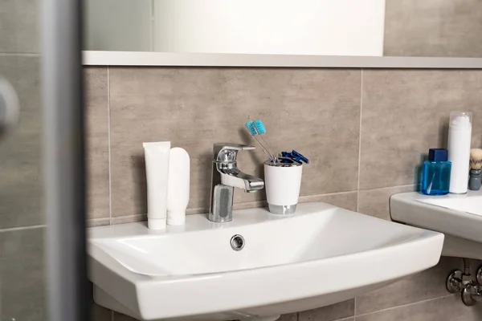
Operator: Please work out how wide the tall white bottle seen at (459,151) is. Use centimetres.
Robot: 4.9cm.
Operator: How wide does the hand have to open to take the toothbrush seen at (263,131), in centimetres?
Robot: 1.3cm.
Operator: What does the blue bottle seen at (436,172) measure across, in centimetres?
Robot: 6.1cm.
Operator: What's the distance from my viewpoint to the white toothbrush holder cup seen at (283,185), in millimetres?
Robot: 2029mm.
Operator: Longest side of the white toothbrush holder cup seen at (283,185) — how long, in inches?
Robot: 4.5in.
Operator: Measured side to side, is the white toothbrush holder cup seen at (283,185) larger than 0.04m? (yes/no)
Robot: Yes.
